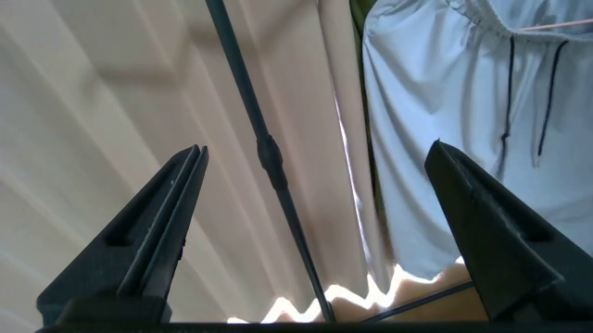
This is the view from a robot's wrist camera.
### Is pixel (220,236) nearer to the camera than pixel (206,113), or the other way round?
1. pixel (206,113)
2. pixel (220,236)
1

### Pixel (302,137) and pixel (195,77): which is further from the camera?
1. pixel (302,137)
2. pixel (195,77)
1

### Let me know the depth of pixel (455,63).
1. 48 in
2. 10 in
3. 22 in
3

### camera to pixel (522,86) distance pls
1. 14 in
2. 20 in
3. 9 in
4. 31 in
2

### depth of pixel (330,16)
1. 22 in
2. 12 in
1

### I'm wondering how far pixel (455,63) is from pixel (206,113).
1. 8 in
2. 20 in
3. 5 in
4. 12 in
2

